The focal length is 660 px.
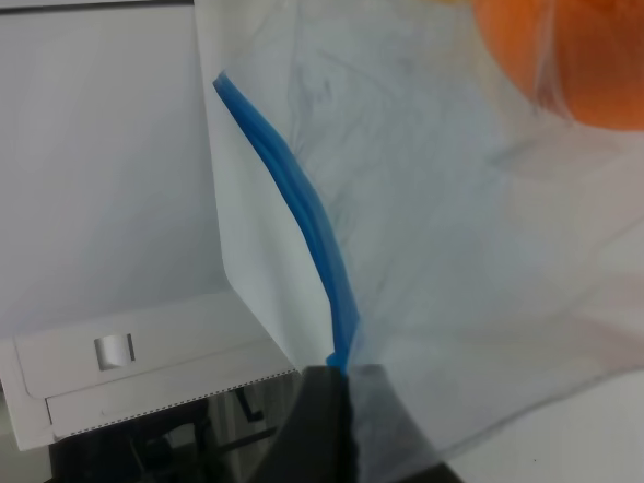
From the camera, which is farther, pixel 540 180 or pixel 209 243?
pixel 209 243

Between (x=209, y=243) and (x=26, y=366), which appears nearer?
(x=209, y=243)

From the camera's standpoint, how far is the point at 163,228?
0.899m

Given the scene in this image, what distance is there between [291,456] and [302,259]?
0.481 metres

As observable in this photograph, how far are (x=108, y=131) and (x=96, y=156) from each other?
3.5cm

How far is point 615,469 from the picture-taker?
27.1cm

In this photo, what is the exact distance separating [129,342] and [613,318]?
1311 mm

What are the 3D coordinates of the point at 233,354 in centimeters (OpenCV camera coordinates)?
(-20.3, 26.0, 153.2)

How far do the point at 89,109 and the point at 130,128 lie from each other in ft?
0.169

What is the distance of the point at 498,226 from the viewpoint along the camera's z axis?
306mm

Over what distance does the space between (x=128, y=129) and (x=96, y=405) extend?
33.84 inches

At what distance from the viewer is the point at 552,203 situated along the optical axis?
277mm

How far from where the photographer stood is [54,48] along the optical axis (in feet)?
2.479

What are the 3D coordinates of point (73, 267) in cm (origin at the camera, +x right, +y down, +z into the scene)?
(-32.3, 3.3, 87.4)

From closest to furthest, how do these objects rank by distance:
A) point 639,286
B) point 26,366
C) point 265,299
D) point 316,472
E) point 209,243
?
point 316,472
point 639,286
point 265,299
point 209,243
point 26,366

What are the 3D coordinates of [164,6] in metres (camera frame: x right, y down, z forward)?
(-0.182, -0.273, 0.779)

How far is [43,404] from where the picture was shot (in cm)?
143.7

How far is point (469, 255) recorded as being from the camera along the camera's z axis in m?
0.322

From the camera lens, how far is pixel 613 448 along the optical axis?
269 millimetres

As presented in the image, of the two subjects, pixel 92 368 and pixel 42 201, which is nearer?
pixel 42 201

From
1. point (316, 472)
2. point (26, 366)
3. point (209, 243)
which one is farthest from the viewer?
point (26, 366)

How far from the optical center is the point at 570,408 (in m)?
0.284

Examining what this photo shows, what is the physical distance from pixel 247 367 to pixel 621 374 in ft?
4.453
